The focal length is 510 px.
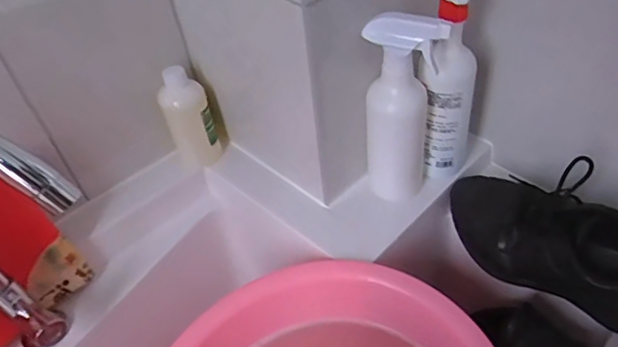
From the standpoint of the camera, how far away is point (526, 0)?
1.808 ft

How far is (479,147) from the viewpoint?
696 mm

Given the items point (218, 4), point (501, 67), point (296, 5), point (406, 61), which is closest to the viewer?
point (296, 5)

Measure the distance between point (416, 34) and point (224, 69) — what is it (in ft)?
0.852

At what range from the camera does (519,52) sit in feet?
1.999

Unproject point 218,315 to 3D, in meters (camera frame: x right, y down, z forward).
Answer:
(-0.091, 0.147, 0.541)

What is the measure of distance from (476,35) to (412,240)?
0.901ft

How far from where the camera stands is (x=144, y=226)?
67.3 cm

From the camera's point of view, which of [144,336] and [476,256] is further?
[144,336]

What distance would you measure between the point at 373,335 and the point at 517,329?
162 millimetres

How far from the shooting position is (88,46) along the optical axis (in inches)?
25.75

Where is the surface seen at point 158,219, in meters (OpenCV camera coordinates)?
(-0.187, 0.059, 0.682)

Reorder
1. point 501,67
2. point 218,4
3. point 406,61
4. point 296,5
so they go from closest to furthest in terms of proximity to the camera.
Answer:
point 296,5
point 406,61
point 218,4
point 501,67

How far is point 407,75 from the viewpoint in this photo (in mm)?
527

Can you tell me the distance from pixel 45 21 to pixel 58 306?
0.325m

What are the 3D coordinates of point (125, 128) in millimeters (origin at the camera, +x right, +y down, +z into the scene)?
(-237, -59, 716)

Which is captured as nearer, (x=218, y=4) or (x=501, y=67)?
(x=218, y=4)

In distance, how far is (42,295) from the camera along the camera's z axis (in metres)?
0.594

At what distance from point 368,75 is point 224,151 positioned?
0.871ft

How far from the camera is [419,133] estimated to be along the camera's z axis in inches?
23.38

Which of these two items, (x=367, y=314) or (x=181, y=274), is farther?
(x=181, y=274)

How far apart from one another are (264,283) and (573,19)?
0.446m

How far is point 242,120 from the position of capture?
27.35 inches
